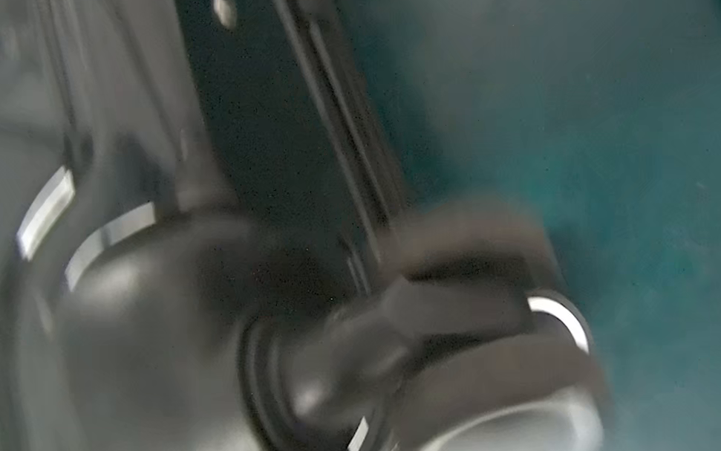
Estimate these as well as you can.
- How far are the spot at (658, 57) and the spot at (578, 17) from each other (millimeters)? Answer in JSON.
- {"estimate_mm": 59}
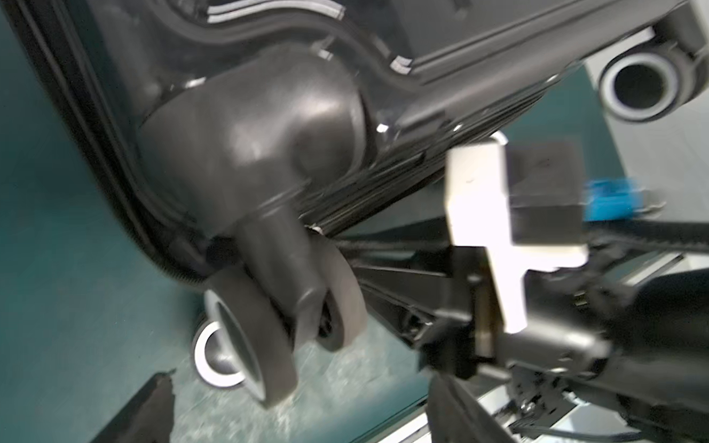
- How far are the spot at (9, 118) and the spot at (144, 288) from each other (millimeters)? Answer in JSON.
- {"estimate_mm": 165}
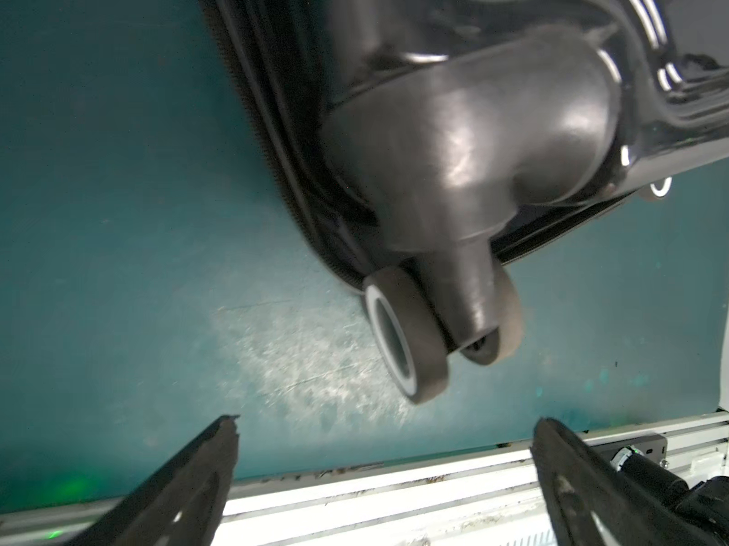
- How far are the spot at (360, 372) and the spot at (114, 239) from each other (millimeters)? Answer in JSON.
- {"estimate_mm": 203}
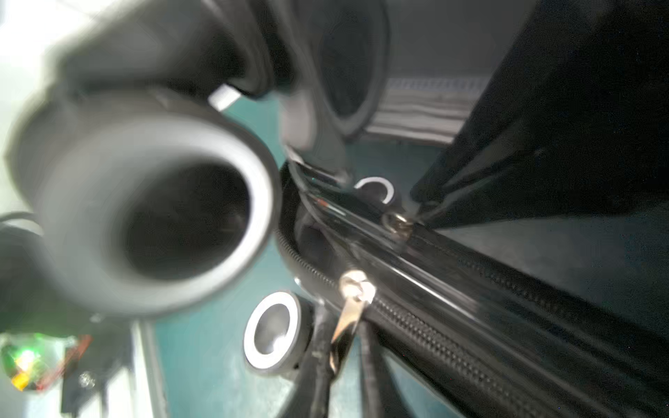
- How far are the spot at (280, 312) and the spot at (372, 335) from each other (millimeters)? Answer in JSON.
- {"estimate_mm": 127}
